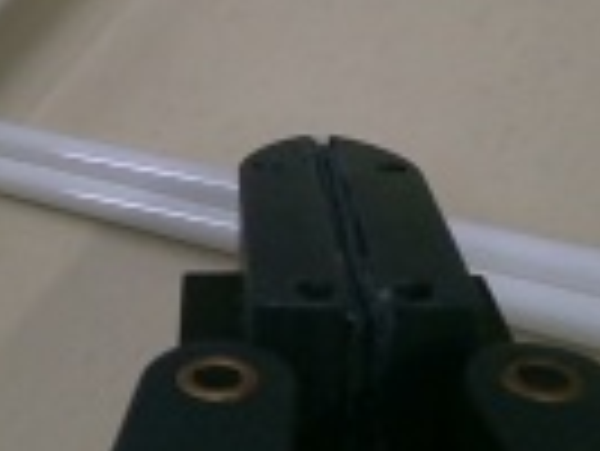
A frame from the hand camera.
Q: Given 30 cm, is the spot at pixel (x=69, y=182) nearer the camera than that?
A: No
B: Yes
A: B: Yes
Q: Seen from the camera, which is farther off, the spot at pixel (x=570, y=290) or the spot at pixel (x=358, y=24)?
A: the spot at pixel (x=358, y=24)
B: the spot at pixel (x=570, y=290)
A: A: the spot at pixel (x=358, y=24)
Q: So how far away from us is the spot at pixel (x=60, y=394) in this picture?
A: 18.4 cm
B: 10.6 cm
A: B: 10.6 cm
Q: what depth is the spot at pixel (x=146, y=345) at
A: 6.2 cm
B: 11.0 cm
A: B: 11.0 cm
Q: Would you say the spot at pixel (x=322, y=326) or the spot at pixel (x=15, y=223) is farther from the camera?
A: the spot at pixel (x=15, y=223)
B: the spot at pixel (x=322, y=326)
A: A: the spot at pixel (x=15, y=223)
